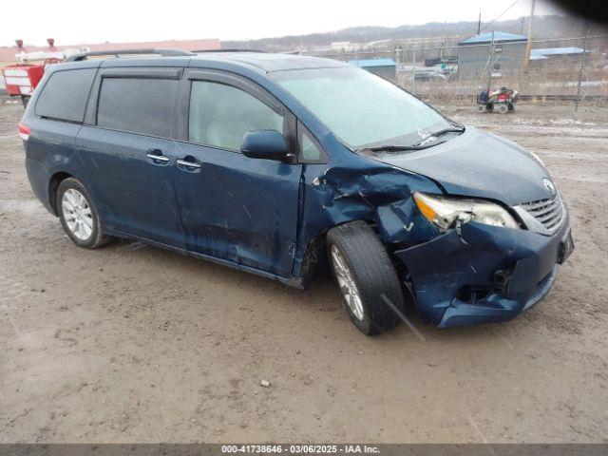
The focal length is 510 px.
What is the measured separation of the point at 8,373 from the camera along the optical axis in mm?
3203

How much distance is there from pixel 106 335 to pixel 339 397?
5.73 ft

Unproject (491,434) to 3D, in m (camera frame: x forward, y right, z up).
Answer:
(2.52, 0.92, -1.02)

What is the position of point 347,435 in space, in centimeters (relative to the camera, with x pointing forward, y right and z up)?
(256, 22, -104)

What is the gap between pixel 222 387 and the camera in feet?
9.80

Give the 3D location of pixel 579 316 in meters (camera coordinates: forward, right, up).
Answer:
(3.48, 1.87, -0.60)

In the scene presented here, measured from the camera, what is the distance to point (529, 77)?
20609mm

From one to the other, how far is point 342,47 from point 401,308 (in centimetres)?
6274

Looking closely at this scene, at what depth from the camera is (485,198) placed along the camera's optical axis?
292 centimetres

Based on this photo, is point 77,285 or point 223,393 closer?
point 223,393

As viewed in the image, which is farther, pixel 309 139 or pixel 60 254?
pixel 60 254

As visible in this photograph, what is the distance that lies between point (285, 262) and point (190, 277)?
1219 mm

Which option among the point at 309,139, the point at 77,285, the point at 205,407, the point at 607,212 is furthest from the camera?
the point at 607,212

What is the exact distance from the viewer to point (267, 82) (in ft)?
11.8

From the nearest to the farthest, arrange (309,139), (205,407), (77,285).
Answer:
(205,407), (309,139), (77,285)

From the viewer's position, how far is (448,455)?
7.91ft

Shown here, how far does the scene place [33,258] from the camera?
504 cm

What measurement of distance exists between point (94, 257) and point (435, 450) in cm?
378

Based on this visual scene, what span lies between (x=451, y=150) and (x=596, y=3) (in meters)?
1.41

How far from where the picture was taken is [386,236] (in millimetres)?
3090

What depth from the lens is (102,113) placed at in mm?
4625

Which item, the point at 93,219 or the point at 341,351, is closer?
the point at 341,351

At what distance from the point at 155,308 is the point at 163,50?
227 cm
